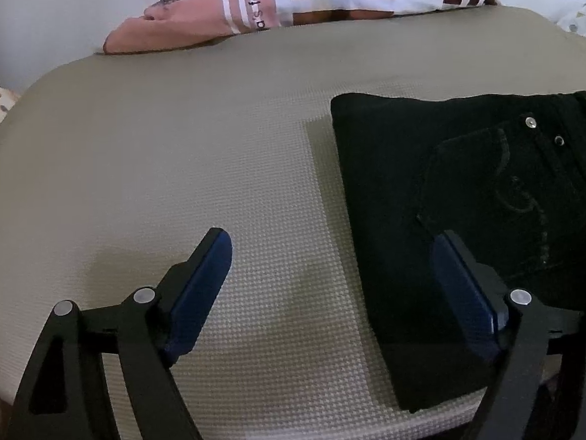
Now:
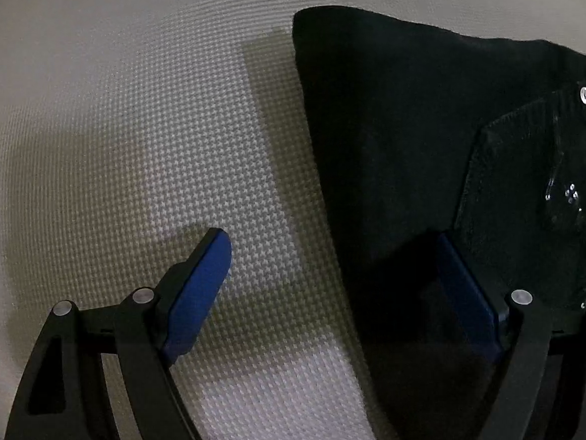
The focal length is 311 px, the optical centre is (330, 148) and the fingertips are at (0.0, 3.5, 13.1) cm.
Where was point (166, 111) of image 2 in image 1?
[244, 170]
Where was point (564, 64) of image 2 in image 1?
[507, 106]
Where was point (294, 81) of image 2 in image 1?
[334, 150]
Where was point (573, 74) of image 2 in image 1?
[516, 111]
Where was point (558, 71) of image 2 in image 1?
[500, 111]
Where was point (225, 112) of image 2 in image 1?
[286, 171]
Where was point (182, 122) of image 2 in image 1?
[254, 179]
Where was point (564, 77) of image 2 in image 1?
[506, 114]
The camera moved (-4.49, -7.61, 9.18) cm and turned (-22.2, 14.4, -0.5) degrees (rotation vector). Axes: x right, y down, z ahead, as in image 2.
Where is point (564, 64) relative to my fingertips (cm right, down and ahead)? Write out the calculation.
Match in image 1: (507, 106)
Lens distortion: too large to triangulate
Depth ≈ 13.9 cm
Right of the camera ≈ 13.7 cm
Down from the camera ≈ -4.9 cm
From the fingertips = (right, down, depth) - fingertips = (13.7, -4.9, 13.9) - (0.0, 3.5, 13.1) = (13.7, -8.4, 0.8) cm
Would the fingertips close on that exact spot? no
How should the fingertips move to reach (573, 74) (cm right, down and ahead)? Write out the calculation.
Match in image 1: (516, 111)
Lens distortion: too large to triangulate
Depth ≈ 13.9 cm
Right of the camera ≈ 14.4 cm
Down from the camera ≈ -4.4 cm
From the fingertips = (right, down, depth) - fingertips = (14.4, -4.4, 13.9) - (0.0, 3.5, 13.1) = (14.4, -7.9, 0.8) cm
Would the fingertips close on that exact spot? no
